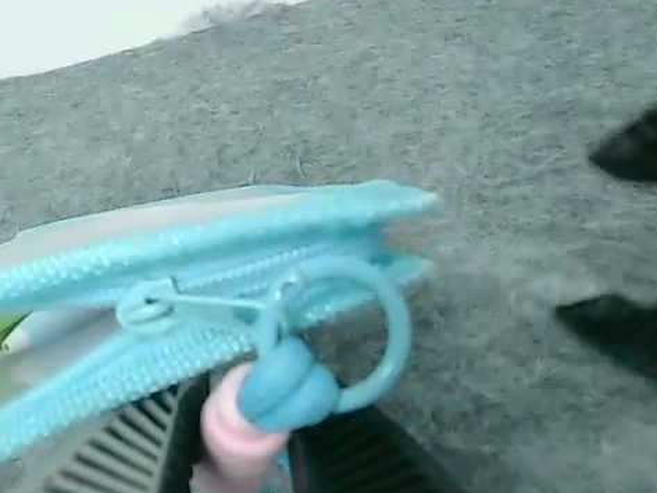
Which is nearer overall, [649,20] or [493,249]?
[493,249]

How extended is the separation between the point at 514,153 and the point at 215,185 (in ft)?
0.47

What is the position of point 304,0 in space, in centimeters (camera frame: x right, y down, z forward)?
(-1.6, -16.1, 41.2)

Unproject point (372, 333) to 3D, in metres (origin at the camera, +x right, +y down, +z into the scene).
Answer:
(0.017, 0.034, 0.246)

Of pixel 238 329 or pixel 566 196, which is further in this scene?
pixel 566 196

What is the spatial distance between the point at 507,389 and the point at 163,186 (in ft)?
0.60

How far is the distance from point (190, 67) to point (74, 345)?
0.29 m

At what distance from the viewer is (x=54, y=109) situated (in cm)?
35.6

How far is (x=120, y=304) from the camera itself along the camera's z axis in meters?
0.11

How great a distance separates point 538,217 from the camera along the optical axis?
27.8 cm

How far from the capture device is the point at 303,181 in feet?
0.99

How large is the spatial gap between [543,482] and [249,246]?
14.5cm

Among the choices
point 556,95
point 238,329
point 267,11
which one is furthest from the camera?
point 267,11

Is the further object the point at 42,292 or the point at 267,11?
the point at 267,11

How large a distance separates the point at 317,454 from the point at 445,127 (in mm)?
247

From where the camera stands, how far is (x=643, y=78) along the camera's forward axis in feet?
1.09

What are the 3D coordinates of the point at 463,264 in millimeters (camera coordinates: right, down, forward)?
(56, 8, 264)

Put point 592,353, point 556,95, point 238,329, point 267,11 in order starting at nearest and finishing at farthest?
point 238,329, point 592,353, point 556,95, point 267,11

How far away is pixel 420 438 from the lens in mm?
218

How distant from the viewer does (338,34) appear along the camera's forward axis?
383 mm

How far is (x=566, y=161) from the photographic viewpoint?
0.30m

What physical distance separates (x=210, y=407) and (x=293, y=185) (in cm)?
19.9

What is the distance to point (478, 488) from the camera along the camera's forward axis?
8.10 inches
